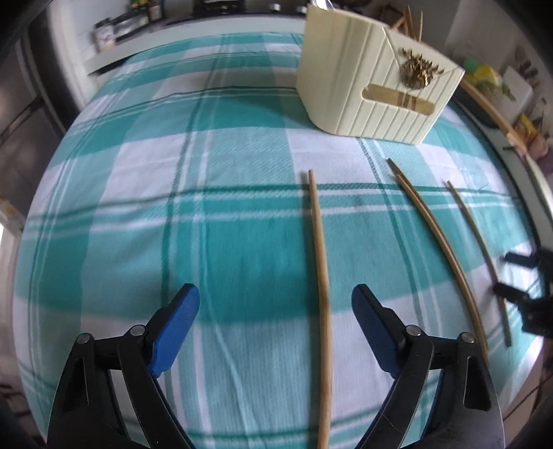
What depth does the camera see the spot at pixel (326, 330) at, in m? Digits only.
0.118
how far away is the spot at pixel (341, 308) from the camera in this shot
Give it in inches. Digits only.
4.9
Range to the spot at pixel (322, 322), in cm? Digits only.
12.0
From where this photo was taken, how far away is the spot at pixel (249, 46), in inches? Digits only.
12.9
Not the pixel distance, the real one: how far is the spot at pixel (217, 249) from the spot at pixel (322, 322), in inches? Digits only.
3.2
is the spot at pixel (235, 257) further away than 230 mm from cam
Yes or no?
no
